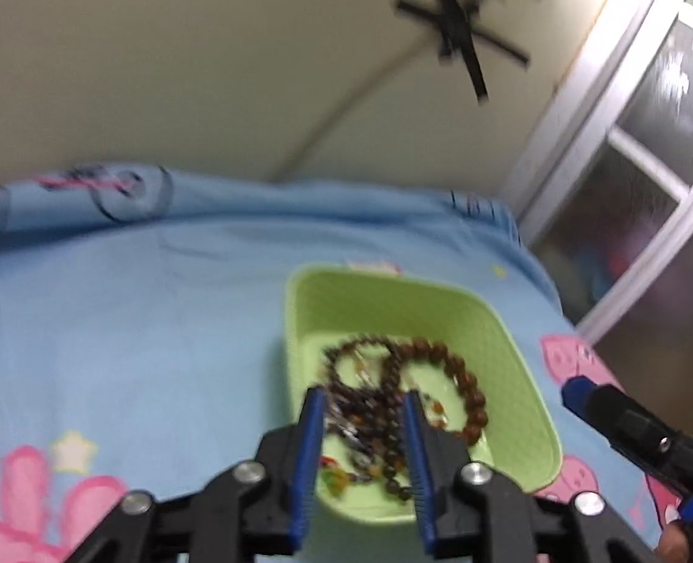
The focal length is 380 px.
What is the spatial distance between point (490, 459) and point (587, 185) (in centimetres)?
48.5

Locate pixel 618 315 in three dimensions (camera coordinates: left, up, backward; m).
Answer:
(-0.393, -0.041, -0.440)

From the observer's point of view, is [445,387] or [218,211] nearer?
[445,387]

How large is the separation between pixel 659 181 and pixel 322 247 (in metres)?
0.497

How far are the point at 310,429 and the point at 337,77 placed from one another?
33.2 cm

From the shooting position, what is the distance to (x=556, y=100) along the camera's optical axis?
0.473 m

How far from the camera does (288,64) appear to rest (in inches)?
11.60

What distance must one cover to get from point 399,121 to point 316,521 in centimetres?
39.3

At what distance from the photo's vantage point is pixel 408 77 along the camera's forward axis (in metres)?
0.361

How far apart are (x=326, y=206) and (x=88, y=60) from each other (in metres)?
0.266

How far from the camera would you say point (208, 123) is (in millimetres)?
301

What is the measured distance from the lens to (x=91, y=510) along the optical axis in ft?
0.442

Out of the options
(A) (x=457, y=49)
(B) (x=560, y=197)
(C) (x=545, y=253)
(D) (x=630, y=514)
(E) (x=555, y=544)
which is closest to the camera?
(E) (x=555, y=544)

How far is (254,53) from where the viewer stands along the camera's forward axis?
0.894ft

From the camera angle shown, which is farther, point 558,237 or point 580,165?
point 558,237

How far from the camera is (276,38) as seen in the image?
27.1 cm

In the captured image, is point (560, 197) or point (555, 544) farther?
point (560, 197)

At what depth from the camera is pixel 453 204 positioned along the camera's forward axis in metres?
0.490

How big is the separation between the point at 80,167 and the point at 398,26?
0.317 m

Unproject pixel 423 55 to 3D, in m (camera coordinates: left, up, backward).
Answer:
(-0.079, 0.243, -0.346)

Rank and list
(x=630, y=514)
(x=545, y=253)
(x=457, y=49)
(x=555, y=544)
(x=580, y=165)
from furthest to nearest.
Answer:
1. (x=545, y=253)
2. (x=580, y=165)
3. (x=457, y=49)
4. (x=630, y=514)
5. (x=555, y=544)

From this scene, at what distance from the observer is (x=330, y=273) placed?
0.853ft

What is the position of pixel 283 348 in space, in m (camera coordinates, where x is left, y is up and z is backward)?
(0.045, -0.047, -0.263)
